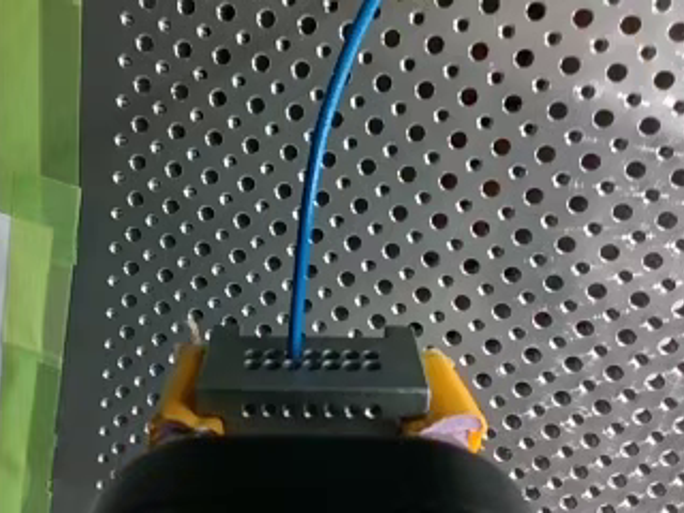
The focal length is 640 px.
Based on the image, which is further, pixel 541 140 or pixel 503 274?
pixel 503 274

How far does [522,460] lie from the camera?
35.3cm

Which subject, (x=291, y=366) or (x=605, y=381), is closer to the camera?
(x=291, y=366)

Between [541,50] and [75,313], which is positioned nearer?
[541,50]

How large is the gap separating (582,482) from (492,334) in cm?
9.7

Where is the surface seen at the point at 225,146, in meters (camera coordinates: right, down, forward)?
(-0.059, -0.056, 0.327)

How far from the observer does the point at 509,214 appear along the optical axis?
12.62 inches

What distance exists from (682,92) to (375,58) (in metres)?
0.135

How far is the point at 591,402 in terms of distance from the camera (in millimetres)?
338

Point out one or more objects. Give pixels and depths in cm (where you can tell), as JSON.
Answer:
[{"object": "dark grey connector", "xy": [313, 375], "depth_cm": 11.7}, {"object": "blue cable", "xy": [313, 182]}]

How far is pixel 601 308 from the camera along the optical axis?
0.324 metres

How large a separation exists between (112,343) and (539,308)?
0.240 metres

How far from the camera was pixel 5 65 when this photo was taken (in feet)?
1.085

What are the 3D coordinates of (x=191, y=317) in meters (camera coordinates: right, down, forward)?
(-0.085, 0.034, 0.357)

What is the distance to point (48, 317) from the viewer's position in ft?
1.215

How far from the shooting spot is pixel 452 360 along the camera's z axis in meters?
0.343

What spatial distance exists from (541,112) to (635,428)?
0.555 feet

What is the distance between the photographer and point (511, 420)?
35.2 centimetres
